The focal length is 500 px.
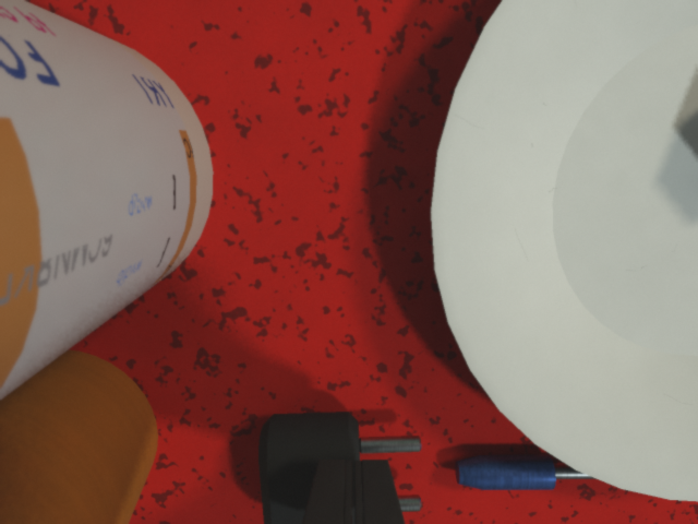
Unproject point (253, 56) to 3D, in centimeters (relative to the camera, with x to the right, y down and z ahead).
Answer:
(-2.4, -5.1, 12.5)

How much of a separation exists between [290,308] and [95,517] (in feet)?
0.213

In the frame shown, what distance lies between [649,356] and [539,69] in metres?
0.084

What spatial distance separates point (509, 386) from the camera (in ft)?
0.410

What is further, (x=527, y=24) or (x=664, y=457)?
(x=664, y=457)

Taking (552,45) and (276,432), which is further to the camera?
(276,432)

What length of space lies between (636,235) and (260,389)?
111 mm

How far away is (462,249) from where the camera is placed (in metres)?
0.118

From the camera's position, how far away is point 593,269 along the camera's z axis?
0.134 m

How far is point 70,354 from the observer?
0.458 ft

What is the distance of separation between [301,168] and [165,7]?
0.165 ft

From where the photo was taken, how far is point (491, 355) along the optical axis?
0.124m

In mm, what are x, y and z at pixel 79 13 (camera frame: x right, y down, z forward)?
(-66, -60, 123)

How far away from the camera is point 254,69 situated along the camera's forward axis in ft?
0.413

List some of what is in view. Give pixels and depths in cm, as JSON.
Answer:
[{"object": "plug", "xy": [513, 473], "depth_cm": 14.3}, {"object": "charger", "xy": [301, 452], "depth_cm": 13.0}]

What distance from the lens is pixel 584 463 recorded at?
0.129 m

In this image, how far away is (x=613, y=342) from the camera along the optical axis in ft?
0.451

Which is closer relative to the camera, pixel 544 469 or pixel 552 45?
pixel 552 45
